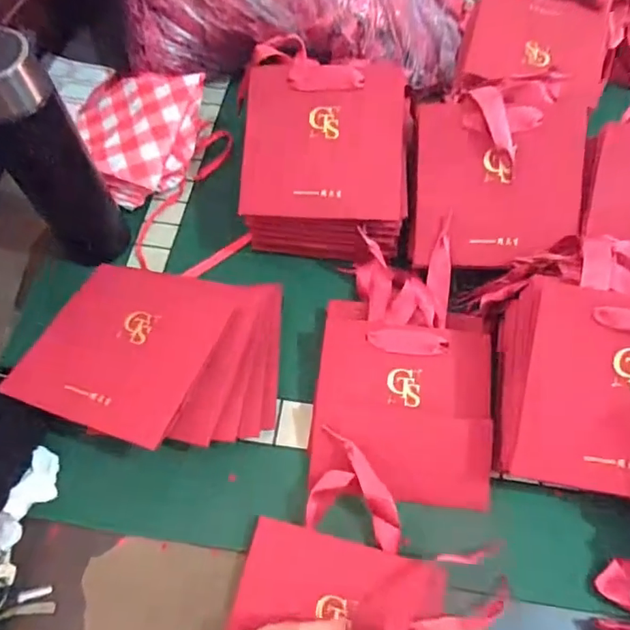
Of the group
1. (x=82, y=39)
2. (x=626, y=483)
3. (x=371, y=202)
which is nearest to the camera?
(x=626, y=483)

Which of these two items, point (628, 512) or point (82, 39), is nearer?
point (628, 512)

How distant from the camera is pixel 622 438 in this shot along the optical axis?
0.35 metres

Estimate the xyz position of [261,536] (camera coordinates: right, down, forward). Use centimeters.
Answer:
(-4.0, 16.4, 37.3)

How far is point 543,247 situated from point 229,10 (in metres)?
0.41

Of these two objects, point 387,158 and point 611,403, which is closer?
point 611,403

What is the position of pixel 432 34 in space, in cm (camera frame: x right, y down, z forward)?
(14.1, -33.6, 60.3)

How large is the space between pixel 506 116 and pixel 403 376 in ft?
0.79

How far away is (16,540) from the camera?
1.260 feet

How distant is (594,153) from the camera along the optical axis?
1.400ft

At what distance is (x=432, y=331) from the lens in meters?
0.43

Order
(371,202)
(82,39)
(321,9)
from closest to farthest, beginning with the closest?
(371,202) → (321,9) → (82,39)

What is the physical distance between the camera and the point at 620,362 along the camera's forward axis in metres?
0.36

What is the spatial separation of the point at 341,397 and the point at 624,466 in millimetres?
208

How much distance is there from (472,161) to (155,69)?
1.224 feet

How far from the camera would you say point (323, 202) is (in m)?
0.44

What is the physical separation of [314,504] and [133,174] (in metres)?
0.37

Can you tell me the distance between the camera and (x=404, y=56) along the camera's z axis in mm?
596

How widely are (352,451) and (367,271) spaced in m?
0.18

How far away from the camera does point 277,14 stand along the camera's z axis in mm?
547

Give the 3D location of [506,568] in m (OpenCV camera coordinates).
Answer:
(0.154, 0.204, 0.405)

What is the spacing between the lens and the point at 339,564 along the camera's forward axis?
1.205 feet
